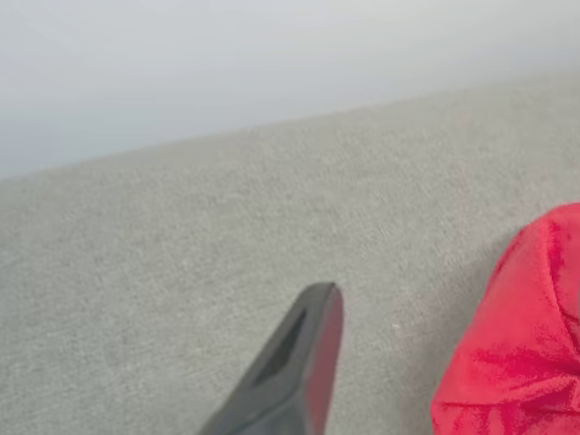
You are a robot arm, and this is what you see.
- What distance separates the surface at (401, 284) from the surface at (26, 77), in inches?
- 14.4 inches
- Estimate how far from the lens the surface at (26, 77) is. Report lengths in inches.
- 21.4 inches
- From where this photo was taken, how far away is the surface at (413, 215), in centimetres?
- 37.0 centimetres
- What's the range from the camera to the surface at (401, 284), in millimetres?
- 338 millimetres
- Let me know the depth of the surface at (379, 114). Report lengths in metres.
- 0.442 metres
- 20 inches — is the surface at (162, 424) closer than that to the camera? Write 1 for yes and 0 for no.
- 1
